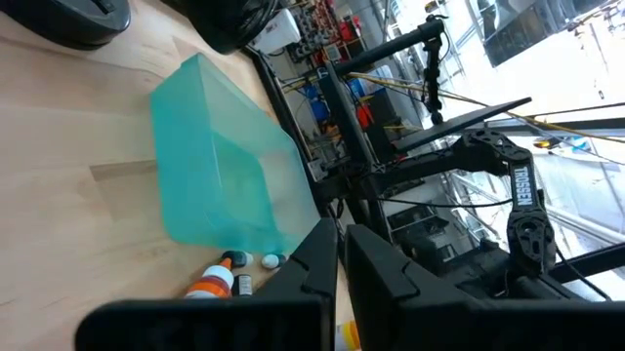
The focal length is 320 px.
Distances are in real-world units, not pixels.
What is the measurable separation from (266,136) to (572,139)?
4.61 m

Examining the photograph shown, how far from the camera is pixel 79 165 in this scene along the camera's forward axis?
228mm

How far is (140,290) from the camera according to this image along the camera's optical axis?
23.0cm

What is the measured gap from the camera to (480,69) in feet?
15.37

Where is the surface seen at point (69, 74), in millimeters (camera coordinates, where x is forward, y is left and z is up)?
(251, 197, 84)

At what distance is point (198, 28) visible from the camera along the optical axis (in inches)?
12.32

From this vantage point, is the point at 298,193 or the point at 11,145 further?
the point at 298,193

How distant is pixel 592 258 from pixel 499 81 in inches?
177.25

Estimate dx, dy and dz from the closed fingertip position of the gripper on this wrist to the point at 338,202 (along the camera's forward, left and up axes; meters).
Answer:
(0.769, -0.054, -0.046)

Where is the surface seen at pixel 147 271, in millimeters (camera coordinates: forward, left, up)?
(244, 130, -72)

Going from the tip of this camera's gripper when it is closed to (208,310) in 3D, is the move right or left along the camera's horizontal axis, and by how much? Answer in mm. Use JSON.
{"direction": "left", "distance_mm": 22}

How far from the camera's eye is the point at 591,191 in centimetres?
364.4

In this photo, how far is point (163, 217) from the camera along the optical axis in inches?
11.08

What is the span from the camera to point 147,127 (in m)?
0.31

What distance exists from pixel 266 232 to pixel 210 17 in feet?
0.73

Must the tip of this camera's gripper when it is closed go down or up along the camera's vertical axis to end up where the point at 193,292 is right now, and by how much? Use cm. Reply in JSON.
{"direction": "down", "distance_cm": 7.0}

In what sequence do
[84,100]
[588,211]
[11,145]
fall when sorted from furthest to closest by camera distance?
[588,211] → [84,100] → [11,145]

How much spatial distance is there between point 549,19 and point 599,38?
52.7 centimetres

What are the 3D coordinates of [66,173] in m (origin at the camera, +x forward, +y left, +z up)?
(0.216, 0.172, 0.004)

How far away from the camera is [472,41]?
4696 millimetres

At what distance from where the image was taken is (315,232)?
94 mm

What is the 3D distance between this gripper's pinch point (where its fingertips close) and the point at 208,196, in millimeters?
187

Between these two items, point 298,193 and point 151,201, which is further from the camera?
point 298,193

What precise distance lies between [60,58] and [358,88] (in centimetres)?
137.7

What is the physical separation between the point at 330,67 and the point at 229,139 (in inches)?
32.22

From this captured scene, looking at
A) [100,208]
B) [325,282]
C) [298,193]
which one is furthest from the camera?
[298,193]

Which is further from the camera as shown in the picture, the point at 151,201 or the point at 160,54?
the point at 160,54
